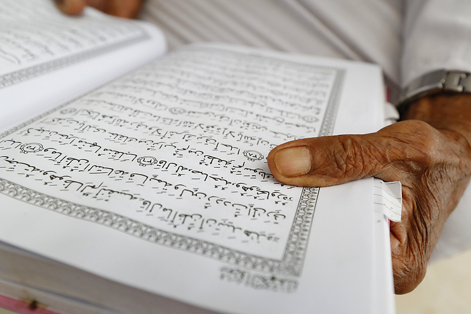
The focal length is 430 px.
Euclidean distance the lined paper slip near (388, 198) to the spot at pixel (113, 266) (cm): 12.7
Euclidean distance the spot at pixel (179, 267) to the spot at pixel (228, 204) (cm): 3.9
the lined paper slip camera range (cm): 20.3
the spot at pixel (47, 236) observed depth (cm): 17.6
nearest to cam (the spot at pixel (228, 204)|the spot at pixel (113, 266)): spot at pixel (113, 266)
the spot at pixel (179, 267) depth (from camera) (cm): 16.7
